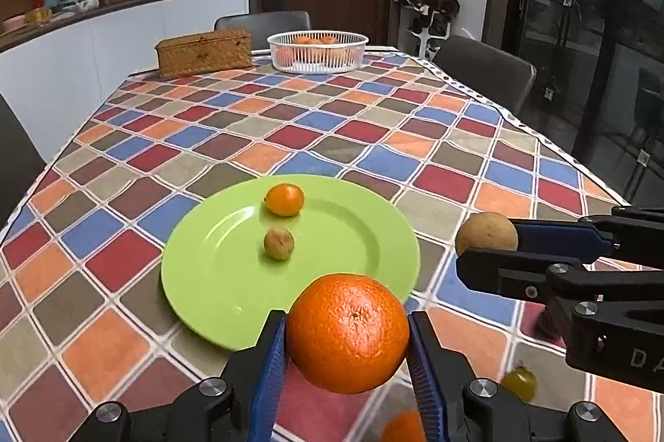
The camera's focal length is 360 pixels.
Query: Listing them left to right as the camera sees them, which should I name first, the small orange citrus at <346, 326> or the tan round fruit at <486, 228>? Answer in JSON.
Result: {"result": "the small orange citrus"}
Query: Stitching this image onto the right end of a panorama, would the green plate at <222, 286> sit nearer the stitch line than the far edge? Answer in JSON.
Result: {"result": "yes"}
Query: Switching this landscape shot to portrait by rotating it 90 degrees to the left, is the small orange citrus at <346, 326> below or above the tan round fruit at <486, 228>? Answer in JSON.
Result: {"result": "below"}
